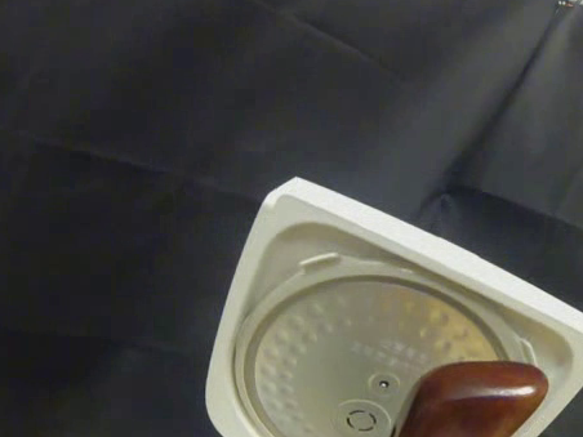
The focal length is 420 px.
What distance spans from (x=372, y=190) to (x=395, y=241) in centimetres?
67.7

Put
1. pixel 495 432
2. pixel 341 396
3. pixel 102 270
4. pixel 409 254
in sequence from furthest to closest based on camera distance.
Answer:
pixel 102 270, pixel 341 396, pixel 409 254, pixel 495 432

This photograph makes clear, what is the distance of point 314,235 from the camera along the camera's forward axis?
0.730 ft

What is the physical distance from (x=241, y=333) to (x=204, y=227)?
51.5 centimetres

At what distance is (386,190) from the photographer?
0.885 m

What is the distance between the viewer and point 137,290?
0.717 metres

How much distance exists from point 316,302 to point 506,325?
110 millimetres

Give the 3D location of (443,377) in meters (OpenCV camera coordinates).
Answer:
(0.030, 0.036, 0.073)

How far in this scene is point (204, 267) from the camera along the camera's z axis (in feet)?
2.496

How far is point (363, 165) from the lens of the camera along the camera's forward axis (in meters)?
0.845

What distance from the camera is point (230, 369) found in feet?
0.856

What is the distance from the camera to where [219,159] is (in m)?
0.725

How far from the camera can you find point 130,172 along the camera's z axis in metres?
0.663

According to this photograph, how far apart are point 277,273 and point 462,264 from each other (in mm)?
103

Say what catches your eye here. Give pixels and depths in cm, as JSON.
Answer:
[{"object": "cooker lid", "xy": [361, 337], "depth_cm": 23.1}, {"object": "spoon", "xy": [452, 433], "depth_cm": 6.9}]

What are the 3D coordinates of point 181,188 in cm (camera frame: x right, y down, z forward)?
(-19.5, -6.4, 70.9)

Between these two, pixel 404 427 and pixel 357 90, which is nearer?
pixel 404 427

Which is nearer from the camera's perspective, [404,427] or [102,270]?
[404,427]
